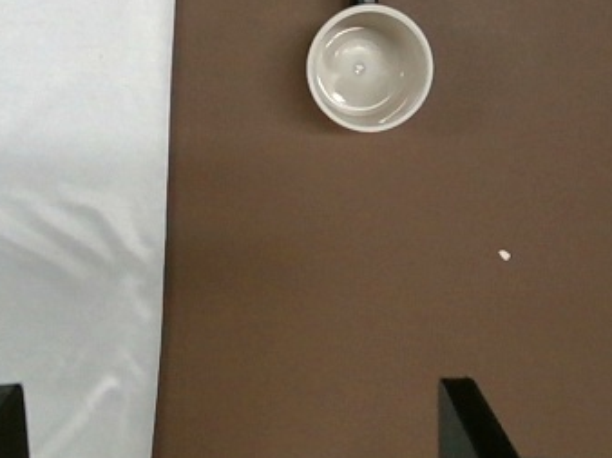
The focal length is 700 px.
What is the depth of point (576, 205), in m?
0.613
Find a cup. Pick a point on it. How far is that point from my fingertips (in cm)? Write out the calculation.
Where the fingertips would meet: pixel (235, 391), depth ≈ 16.4 cm
Cup: pixel (372, 60), depth ≈ 59.7 cm
Forward = object depth − fingertip depth = 59.7 − 16.4 = 43.3 cm
Right of the fingertips ≈ 8.8 cm
Down from the fingertips ≈ -12.5 cm
Distance = √(forward² + right² + down²) = √(43.3² + 8.8² + (-12.5)²) = 45.9 cm
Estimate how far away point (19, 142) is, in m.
0.616
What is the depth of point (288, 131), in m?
0.613
